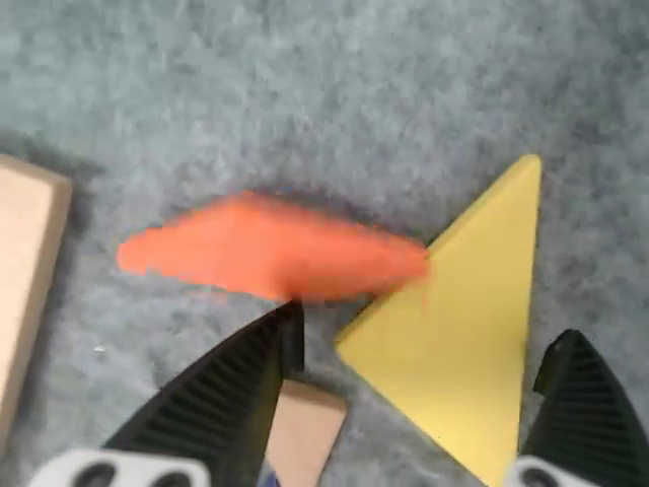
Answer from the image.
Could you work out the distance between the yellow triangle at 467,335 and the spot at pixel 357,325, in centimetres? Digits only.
2.9

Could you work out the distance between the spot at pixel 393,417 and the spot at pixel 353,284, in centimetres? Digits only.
4.7

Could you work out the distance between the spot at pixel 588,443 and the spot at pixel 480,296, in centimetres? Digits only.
4.4

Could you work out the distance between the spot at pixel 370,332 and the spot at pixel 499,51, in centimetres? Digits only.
7.9

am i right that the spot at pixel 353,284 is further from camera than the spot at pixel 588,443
Yes.

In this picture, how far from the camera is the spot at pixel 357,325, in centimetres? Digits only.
12.4

